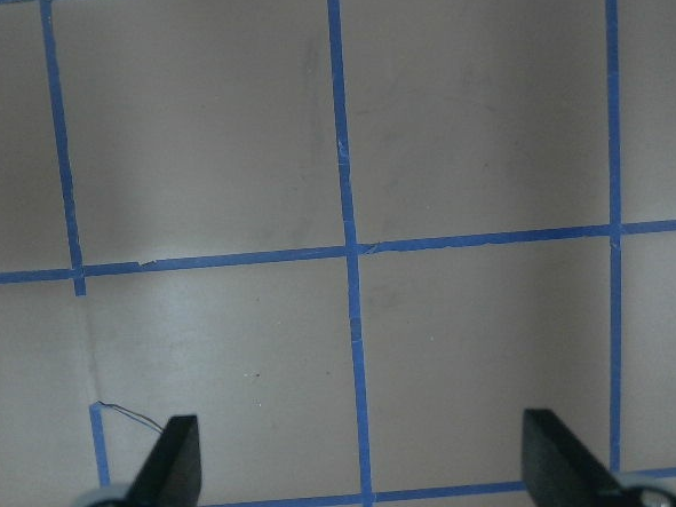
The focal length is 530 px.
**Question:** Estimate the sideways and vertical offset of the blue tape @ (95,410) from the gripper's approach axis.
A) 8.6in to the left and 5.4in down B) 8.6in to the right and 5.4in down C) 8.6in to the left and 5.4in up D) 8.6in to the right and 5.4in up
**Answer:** A

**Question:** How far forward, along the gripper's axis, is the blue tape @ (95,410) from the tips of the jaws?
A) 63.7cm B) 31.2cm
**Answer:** B

